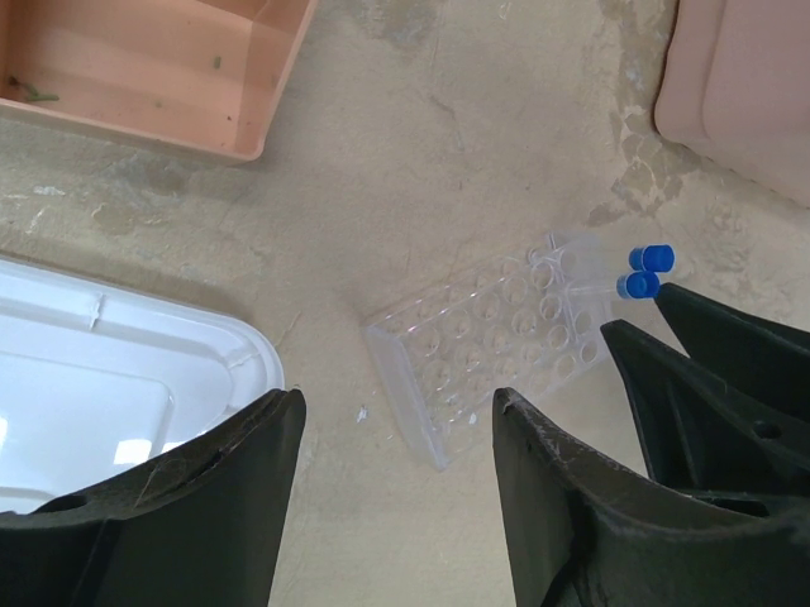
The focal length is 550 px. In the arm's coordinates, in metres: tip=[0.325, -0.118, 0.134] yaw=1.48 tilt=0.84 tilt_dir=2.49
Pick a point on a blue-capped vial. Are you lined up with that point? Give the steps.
Blue-capped vial: pixel (651, 258)
Spot straight below the gripper: (273, 328)
Error right in the picture ≈ 0.149 m
Error up in the picture ≈ 0.033 m
Picture right, in the arm's axes = (cos(yaw), sin(yaw)) = (cos(1.48), sin(1.48)) = (0.091, 0.996)
Picture up, in the arm's axes = (-sin(yaw), cos(yaw)) = (-0.996, 0.091)
Move = error right × picture right + error up × picture up = 0.149 × (0.091, 0.996) + 0.033 × (-0.996, 0.091) = (-0.019, 0.151) m
New position = tip + move = (0.325, -0.118) + (-0.019, 0.151) = (0.306, 0.033) m
Distance to move = √((-0.019)² + 0.151²) = 0.152 m
Lined up (within 0.02 m)? 0.152 ≥ 0.02, so no
